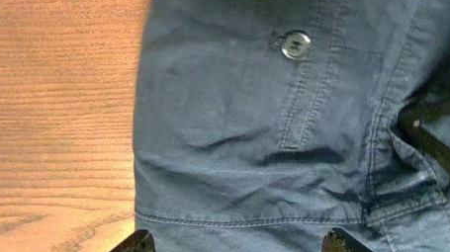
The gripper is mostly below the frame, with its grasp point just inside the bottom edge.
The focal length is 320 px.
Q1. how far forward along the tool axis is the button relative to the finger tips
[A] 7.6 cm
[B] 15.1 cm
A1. [B]

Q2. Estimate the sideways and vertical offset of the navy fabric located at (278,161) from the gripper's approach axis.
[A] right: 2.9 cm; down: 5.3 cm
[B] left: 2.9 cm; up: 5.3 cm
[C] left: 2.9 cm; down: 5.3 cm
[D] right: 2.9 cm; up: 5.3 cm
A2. [A]

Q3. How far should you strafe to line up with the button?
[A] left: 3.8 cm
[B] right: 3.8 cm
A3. [B]

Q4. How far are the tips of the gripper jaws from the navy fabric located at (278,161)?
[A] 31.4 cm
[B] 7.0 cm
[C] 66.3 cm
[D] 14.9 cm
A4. [D]

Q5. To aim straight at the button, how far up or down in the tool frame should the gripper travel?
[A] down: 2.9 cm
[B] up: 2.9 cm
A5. [B]

